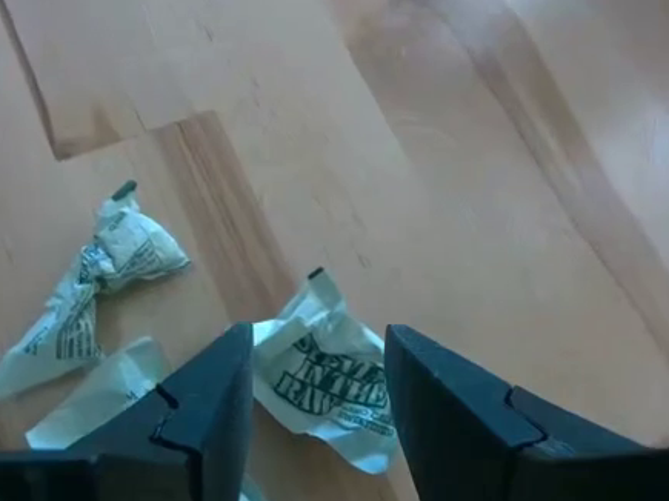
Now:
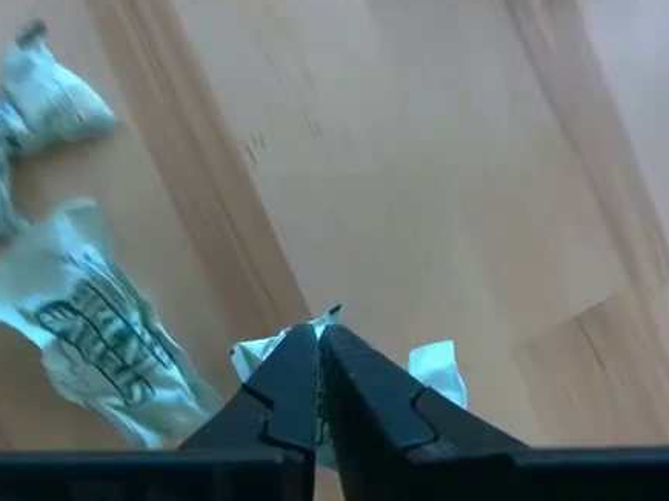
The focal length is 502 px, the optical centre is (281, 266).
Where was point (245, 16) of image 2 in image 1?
[301, 171]
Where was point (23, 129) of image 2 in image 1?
[111, 269]
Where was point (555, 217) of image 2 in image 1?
[608, 342]
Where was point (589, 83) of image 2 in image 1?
[617, 217]
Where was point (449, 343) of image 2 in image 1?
hidden
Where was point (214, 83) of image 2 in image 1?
[275, 227]
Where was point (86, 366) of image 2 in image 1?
hidden
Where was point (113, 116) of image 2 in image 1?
[185, 256]
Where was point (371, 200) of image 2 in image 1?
[424, 329]
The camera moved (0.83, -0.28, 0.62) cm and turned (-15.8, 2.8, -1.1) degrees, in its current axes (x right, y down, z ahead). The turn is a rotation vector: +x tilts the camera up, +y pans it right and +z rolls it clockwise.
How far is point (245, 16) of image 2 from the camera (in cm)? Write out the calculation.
Match in image 1: (301, 171)
Lens distortion: small
Without the rotation = (301, 171) rotated by (15.8, -2.8, 1.1) degrees = (280, 16)
Shift in x = 280 − 245 = 35 px
Pixels from centre = 280 − 281 = -1 px
Depth = (focal length × move right − pixels from centre × move ahead) ÷ shift = (502 × 0.83 − (-1) × 0.62) ÷ 35 = (416.66 − (-0.62)) ÷ 35 = 417.28 ÷ 35 = 11.9 cm
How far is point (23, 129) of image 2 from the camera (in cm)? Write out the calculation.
Match in image 1: (111, 269)
Lens distortion: small
Without the rotation = (111, 269) rotated by (15.8, -2.8, 1.1) degrees = (77, 122)
Shift in x = 77 − 23 = 54 px
Pixels from centre = 77 − 281 = -204 px
Depth = (focal length × move right − pixels from centre × move ahead) ÷ shift = (502 × 0.83 − (-204) × 0.62) ÷ 54 = (416.66 − (-126.48)) ÷ 54 = 543.14 ÷ 54 = 10.1 cm
